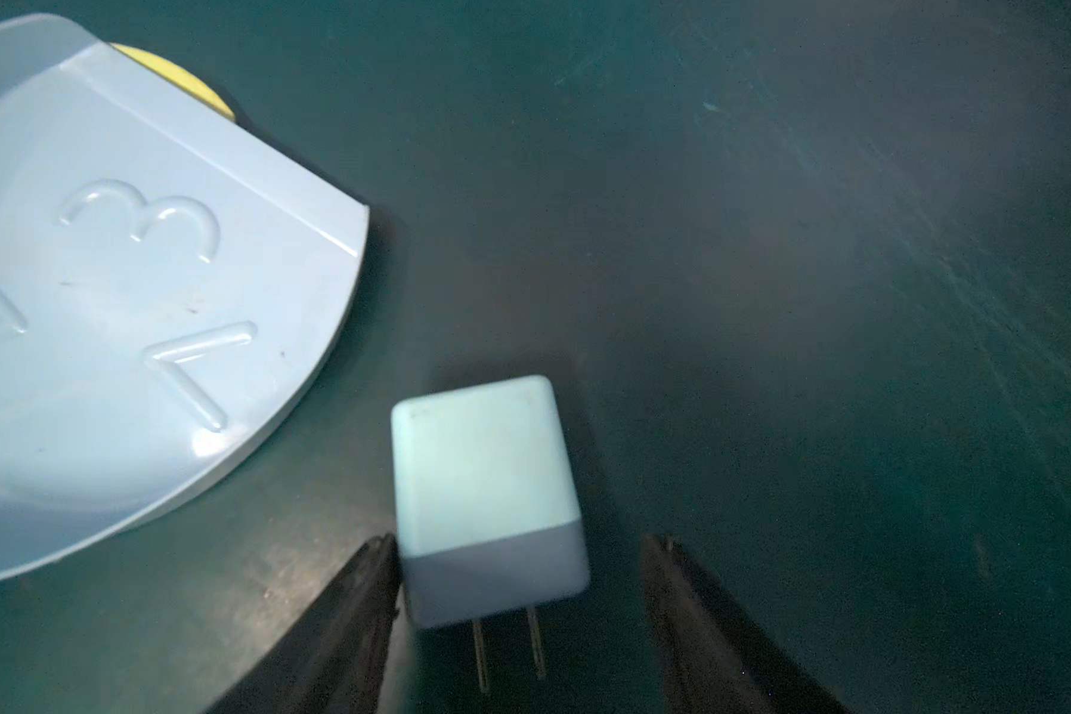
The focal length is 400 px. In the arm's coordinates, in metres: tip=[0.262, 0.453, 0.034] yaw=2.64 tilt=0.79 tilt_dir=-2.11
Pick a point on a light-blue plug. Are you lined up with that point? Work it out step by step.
Light-blue plug: at (483, 489)
Where the gripper would land if it went straight down: (530, 577)
Gap right in the picture ≈ -0.011 m
Gap up in the picture ≈ 0.018 m
Picture right, in the arm's axes = (cos(yaw), sin(yaw)) = (cos(2.64), sin(2.64)) = (-0.877, 0.481)
Picture up, in the arm's axes = (-sin(yaw), cos(yaw)) = (-0.481, -0.877)
Move = gap right × picture right + gap up × picture up = -0.011 × (-0.877, 0.481) + 0.018 × (-0.481, -0.877) = (0.001, -0.021) m
Goal = tip + move = (0.262, 0.453) + (0.001, -0.021) = (0.263, 0.432) m
Length of the move = √(0.001² + (-0.021)²) = 0.021 m
Lined up (within 0.02 m)? 0.021 ≥ 0.02, so no
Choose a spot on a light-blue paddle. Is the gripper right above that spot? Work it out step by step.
Light-blue paddle: at (125, 308)
Where the gripper would land if it went straight down: (530, 577)
Gap right in the picture ≈ -0.122 m
Gap up in the picture ≈ 0.067 m
Picture right, in the arm's axes = (cos(yaw), sin(yaw)) = (cos(2.64), sin(2.64)) = (-0.877, 0.481)
Picture up, in the arm's axes = (-sin(yaw), cos(yaw)) = (-0.481, -0.877)
Move = gap right × picture right + gap up × picture up = -0.122 × (-0.877, 0.481) + 0.067 × (-0.481, -0.877) = (0.075, -0.117) m
Goal = tip + move = (0.262, 0.453) + (0.075, -0.117) = (0.337, 0.336) m
Length of the move = √(0.075² + (-0.117)²) = 0.139 m
Lined up (within 0.02 m)? 0.139 ≥ 0.02, so no
